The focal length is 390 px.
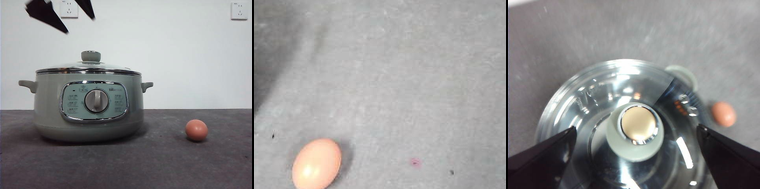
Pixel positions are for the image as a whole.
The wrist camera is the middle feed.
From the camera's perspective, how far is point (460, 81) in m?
0.444

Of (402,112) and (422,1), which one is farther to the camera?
(422,1)

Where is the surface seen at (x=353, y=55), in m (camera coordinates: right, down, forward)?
(-0.031, -0.047, 0.476)

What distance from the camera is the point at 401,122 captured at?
424 mm

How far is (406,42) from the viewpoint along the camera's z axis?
47.8 centimetres

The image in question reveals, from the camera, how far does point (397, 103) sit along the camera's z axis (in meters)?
0.436

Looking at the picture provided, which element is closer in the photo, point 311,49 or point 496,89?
point 496,89

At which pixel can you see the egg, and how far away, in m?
(316, 165), 0.367 m

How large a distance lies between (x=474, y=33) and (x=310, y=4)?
21.0cm

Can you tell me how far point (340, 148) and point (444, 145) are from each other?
0.108 meters

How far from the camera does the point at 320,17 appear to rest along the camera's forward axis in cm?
51.2

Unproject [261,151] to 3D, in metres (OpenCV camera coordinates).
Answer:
(-0.130, 0.063, 0.419)

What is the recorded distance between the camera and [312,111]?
441mm

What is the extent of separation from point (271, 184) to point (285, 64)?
15.3 centimetres

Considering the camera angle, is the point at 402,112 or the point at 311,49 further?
the point at 311,49

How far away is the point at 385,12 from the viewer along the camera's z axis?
1.656 feet

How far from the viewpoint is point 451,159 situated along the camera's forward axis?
397mm

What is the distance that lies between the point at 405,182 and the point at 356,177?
0.049 meters
